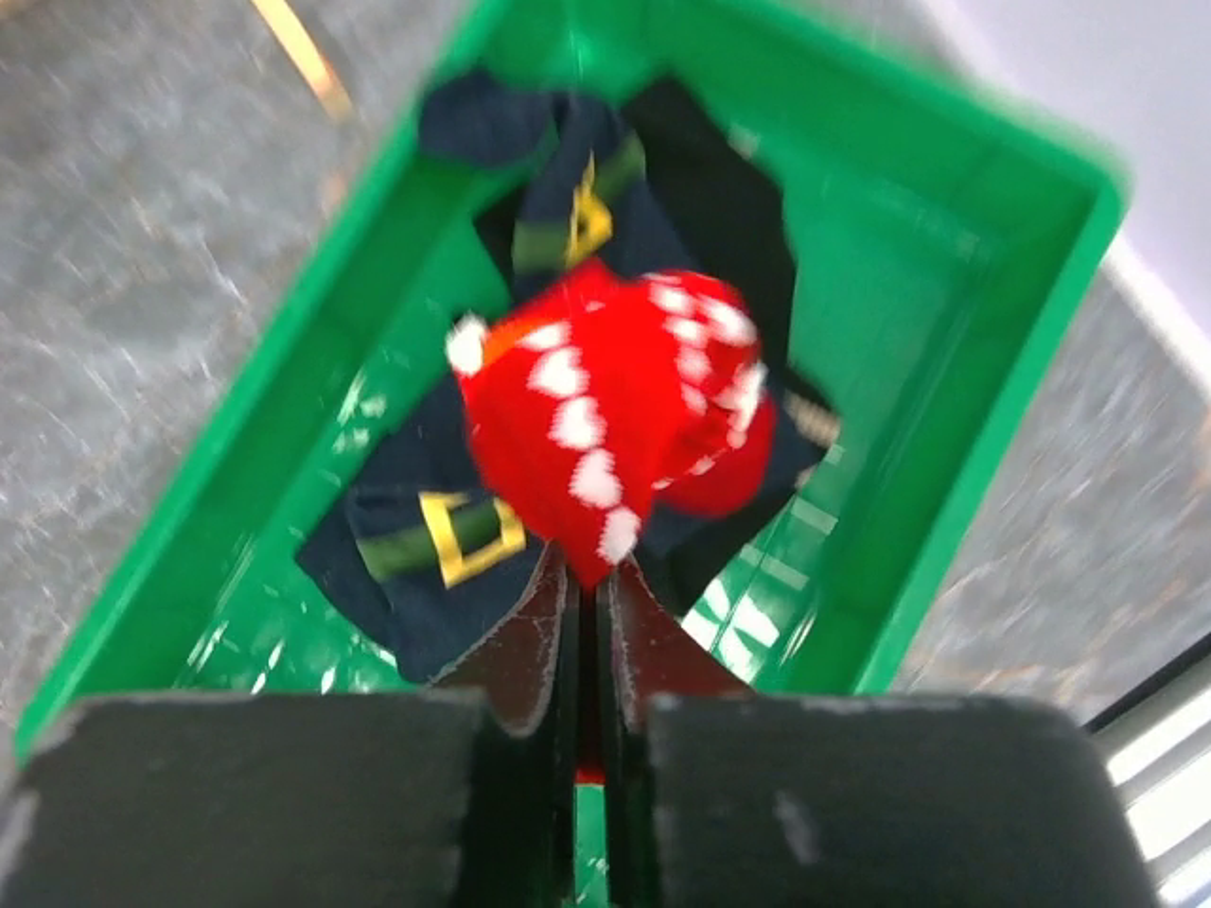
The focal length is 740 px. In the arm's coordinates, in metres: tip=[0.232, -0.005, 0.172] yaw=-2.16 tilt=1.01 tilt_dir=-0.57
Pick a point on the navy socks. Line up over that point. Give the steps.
Navy socks: at (475, 549)
Where the gripper would land: (608, 560)
Offset right in the image ~ -0.047 m
Offset up in the image ~ 0.004 m
Image right, in the arm's axes = (cos(yaw), sin(yaw)) = (cos(-2.16), sin(-2.16)) = (-0.556, -0.831)
Image up, in the arm's axes = (-sin(yaw), cos(yaw)) = (0.831, -0.556)
Move = offset right * image right + offset up * image up = -0.047 * (-0.556, -0.831) + 0.004 * (0.831, -0.556) = (0.029, 0.037) m
Goal = tip + move = (0.232, -0.005) + (0.029, 0.037) = (0.261, 0.032) m
Distance to move = sqrt(0.029**2 + 0.037**2) = 0.047 m
Already lined up (within 0.02 m)? 0.047 >= 0.02, so no
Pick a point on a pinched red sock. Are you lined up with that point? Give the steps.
Pinched red sock: at (615, 405)
Where the gripper would land: (608, 560)
Offset right in the image ~ 0.005 m
Offset up in the image ~ 0.026 m
Image right, in the arm's axes = (cos(yaw), sin(yaw)) = (cos(-2.16), sin(-2.16)) = (-0.556, -0.831)
Image up, in the arm's axes = (-sin(yaw), cos(yaw)) = (0.831, -0.556)
Move = offset right * image right + offset up * image up = 0.005 * (-0.556, -0.831) + 0.026 * (0.831, -0.556) = (0.019, -0.019) m
Goal = tip + move = (0.232, -0.005) + (0.019, -0.019) = (0.251, -0.024) m
Distance to move = sqrt(0.019**2 + (-0.019)**2) = 0.027 m
Lined up (within 0.02 m)? 0.027 >= 0.02, so no
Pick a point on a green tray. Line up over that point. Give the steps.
Green tray: at (248, 475)
Where the gripper would land: (608, 560)
Offset right in the image ~ -0.134 m
Offset up in the image ~ 0.032 m
Image right, in the arm's axes = (cos(yaw), sin(yaw)) = (cos(-2.16), sin(-2.16)) = (-0.556, -0.831)
Image up, in the arm's axes = (-sin(yaw), cos(yaw)) = (0.831, -0.556)
Move = offset right * image right + offset up * image up = -0.134 * (-0.556, -0.831) + 0.032 * (0.831, -0.556) = (0.101, 0.094) m
Goal = tip + move = (0.232, -0.005) + (0.101, 0.094) = (0.333, 0.089) m
Distance to move = sqrt(0.101**2 + 0.094**2) = 0.138 m
Already lined up (within 0.02 m)? 0.138 >= 0.02, so no
